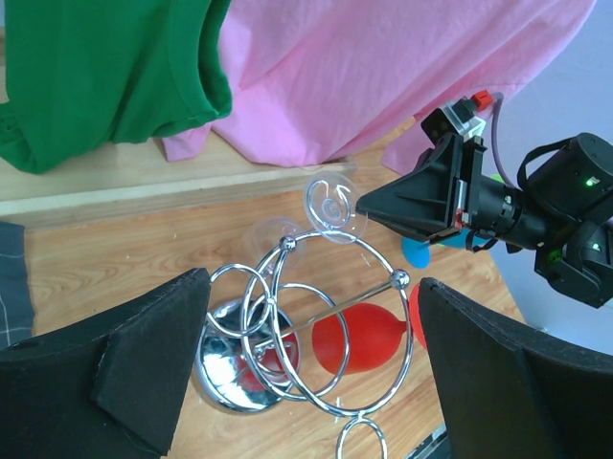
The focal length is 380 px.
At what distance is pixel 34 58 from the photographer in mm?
311

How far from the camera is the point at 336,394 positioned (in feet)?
1.729

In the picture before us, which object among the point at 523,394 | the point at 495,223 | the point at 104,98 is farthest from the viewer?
the point at 495,223

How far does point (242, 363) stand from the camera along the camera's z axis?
0.458 metres

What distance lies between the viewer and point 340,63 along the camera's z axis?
1.808ft

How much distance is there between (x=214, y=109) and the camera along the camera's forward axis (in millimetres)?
324

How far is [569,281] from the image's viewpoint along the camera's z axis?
36.2 centimetres

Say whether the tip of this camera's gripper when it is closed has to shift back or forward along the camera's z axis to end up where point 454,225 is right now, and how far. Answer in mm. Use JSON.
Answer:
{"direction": "forward", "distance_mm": 183}

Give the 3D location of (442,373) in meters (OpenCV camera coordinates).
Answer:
(0.041, 0.045, 0.119)

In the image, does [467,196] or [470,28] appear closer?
[467,196]

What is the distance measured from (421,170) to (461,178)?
3.9 centimetres

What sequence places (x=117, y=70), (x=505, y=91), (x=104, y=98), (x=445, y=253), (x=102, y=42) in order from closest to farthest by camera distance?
(x=102, y=42), (x=117, y=70), (x=104, y=98), (x=505, y=91), (x=445, y=253)

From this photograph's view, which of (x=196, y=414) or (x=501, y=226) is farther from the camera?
(x=196, y=414)

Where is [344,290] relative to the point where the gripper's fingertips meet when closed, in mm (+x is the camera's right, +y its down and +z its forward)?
(52, 75, 458)

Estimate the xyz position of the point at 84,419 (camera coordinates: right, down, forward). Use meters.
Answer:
(-0.044, 0.036, 0.071)

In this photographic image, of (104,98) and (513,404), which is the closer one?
(513,404)

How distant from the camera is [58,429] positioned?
6.6 centimetres

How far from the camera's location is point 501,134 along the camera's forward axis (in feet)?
2.799

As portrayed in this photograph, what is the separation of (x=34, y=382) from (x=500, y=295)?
0.907m

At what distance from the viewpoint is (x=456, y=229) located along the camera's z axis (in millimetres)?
336

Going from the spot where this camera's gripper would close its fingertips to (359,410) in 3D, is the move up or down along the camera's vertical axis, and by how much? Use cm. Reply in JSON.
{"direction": "down", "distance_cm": 10.9}

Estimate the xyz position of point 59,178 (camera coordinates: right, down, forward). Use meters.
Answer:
(-0.301, -0.065, 0.441)

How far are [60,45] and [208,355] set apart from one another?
13.31 inches

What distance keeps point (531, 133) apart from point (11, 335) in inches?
36.96

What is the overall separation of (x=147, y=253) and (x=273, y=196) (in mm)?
217

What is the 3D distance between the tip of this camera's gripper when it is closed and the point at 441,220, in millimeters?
228

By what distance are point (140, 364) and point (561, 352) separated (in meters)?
0.096
